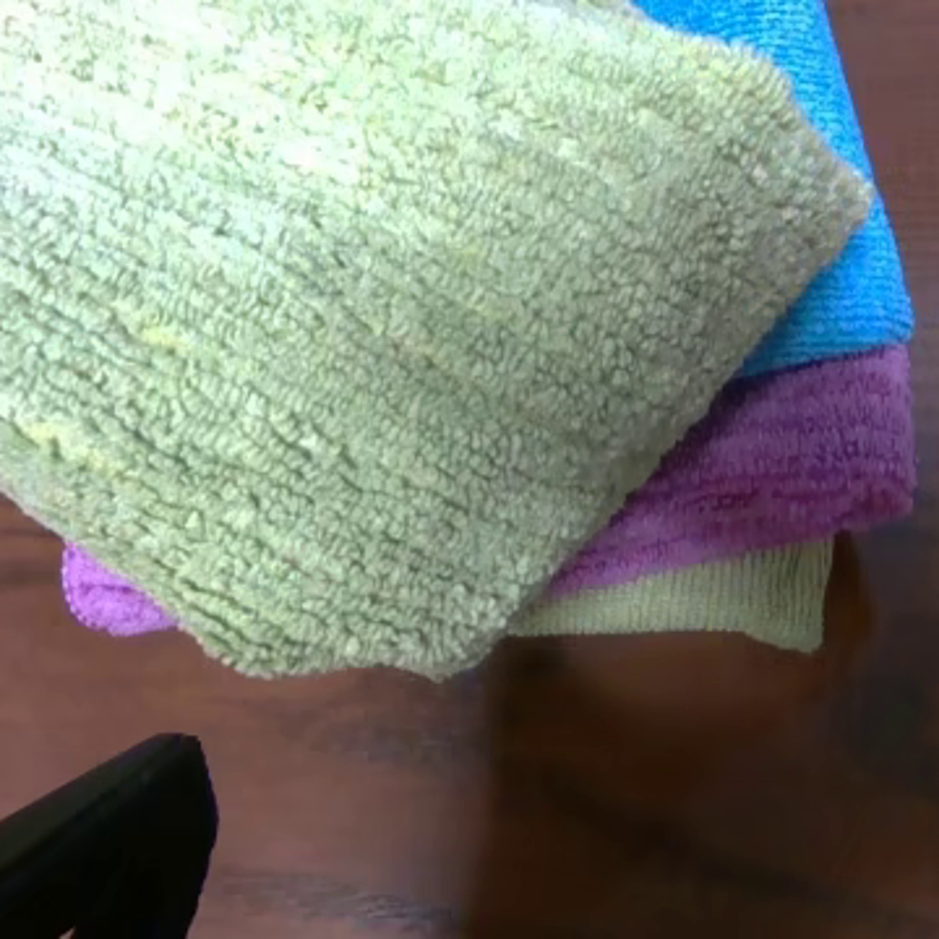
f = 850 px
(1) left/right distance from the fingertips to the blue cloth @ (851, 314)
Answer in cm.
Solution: Right 4.6 centimeters.
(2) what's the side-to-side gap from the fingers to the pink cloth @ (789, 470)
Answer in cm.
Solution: Right 3.7 centimeters.
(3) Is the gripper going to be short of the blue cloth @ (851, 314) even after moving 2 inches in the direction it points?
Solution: Yep.
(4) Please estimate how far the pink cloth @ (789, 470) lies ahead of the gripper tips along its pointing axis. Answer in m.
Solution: 0.065 meters.
